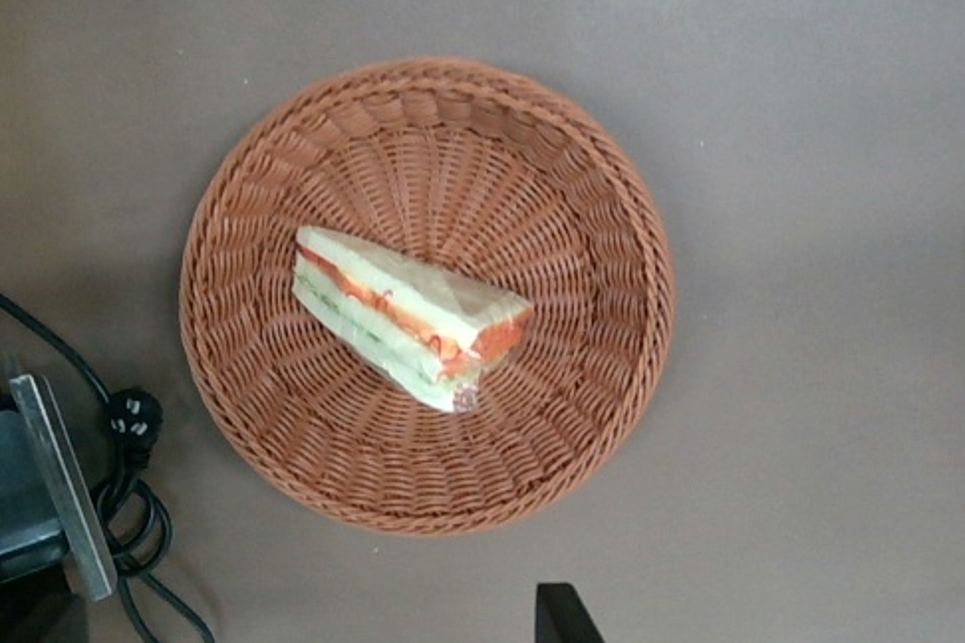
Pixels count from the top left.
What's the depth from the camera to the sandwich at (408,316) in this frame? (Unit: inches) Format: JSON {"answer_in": 16.2}
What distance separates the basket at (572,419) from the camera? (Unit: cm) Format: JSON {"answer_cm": 50.4}
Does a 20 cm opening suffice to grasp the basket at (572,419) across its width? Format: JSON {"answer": false}
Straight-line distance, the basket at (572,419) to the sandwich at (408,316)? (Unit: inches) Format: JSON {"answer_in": 6.1}
